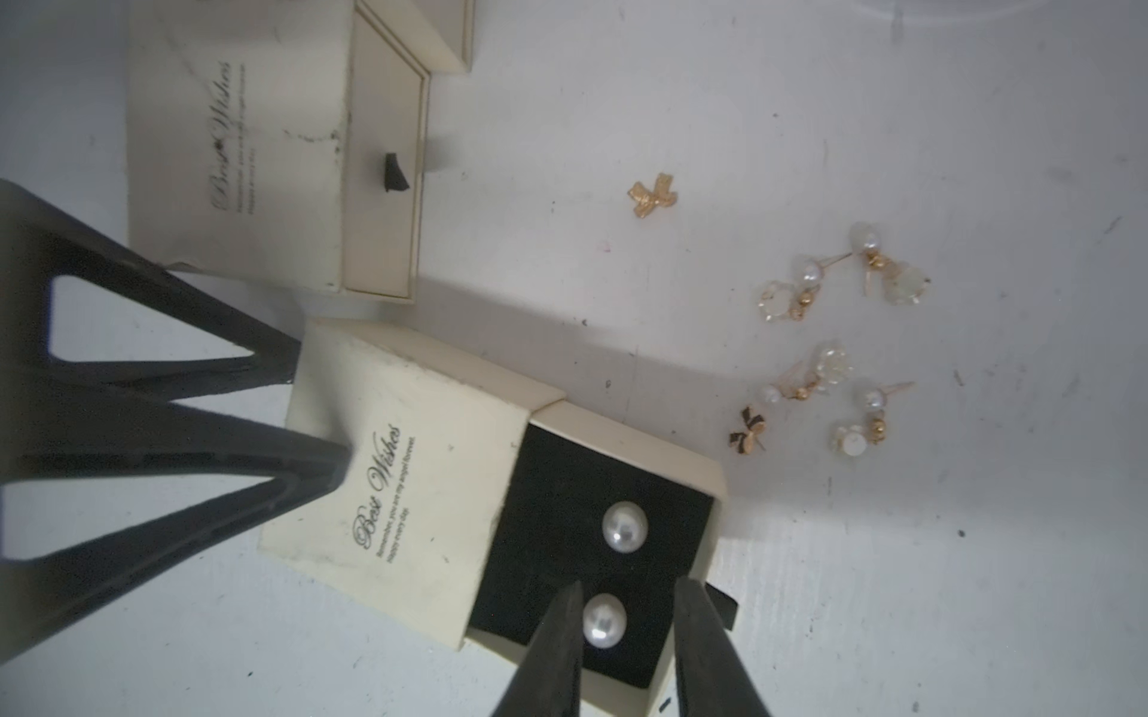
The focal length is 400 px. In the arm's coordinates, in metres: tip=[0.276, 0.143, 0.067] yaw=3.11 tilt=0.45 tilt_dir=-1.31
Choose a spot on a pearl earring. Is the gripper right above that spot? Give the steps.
Pearl earring: at (906, 282)
Where the gripper would land: (620, 527)
Offset right in the picture ≈ 0.092 m
Offset up in the picture ≈ 0.077 m
Picture right, in the arm's axes = (cos(yaw), sin(yaw)) = (cos(3.11), sin(3.11)) = (-1.000, 0.032)
Picture up, in the arm's axes = (-sin(yaw), cos(yaw)) = (-0.032, -1.000)
Move = offset right · picture right + offset up · picture up = 0.092 · (-1.000, 0.032) + 0.077 · (-0.032, -1.000) = (-0.094, -0.074) m
Goal = tip + move = (0.276, 0.143) + (-0.094, -0.074) = (0.182, 0.069) m
Length of the move = √((-0.094)² + (-0.074)²) = 0.120 m
Lined up (within 0.02 m)? 0.120 ≥ 0.02, so no
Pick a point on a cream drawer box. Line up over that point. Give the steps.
Cream drawer box: at (277, 95)
Where the gripper would land: (620, 527)
Offset right in the picture ≈ -0.106 m
Offset up in the picture ≈ 0.128 m
Picture right, in the arm's axes = (cos(yaw), sin(yaw)) = (cos(3.11), sin(3.11)) = (-1.000, 0.032)
Picture up, in the arm's axes = (-sin(yaw), cos(yaw)) = (-0.032, -1.000)
Move = offset right · picture right + offset up · picture up = -0.106 · (-1.000, 0.032) + 0.128 · (-0.032, -1.000) = (0.102, -0.131) m
Goal = tip + move = (0.276, 0.143) + (0.102, -0.131) = (0.378, 0.012) m
Length of the move = √(0.102² + (-0.131)²) = 0.166 m
Lined up before moving (within 0.02 m)? 0.166 ≥ 0.02, so no
